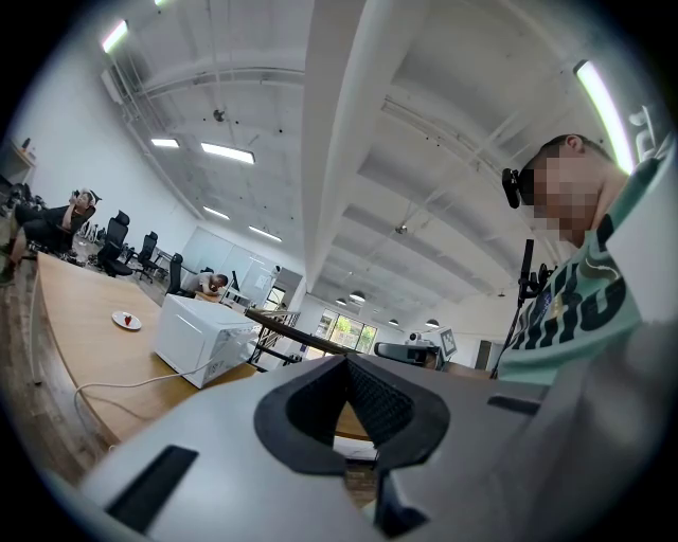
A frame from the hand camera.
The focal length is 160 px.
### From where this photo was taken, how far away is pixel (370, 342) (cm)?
about 642.6 cm

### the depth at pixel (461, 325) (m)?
about 5.005 m

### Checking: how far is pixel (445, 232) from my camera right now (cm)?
about 303.0 cm

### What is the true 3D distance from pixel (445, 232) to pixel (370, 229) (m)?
about 1.751 m

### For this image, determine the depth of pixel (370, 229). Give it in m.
about 3.884 m

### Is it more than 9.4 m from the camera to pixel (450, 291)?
no

